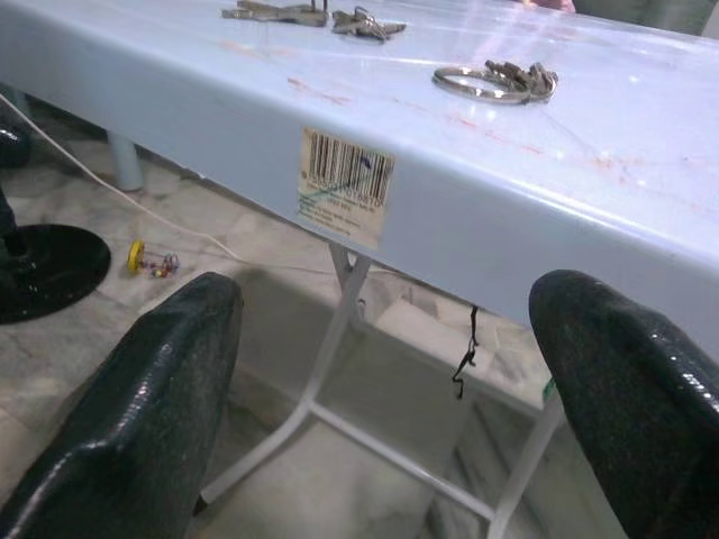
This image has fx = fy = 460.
Which one is more distant from the lens: pixel (298,92) or pixel (369,446)?
pixel (369,446)
How far away from the viewer does pixel (140,282) sit (cm)? A rough figure will do.
~117 cm
How much distance separates the camera from pixel (454,117) (cm)? A rough figure will do.
~19 cm
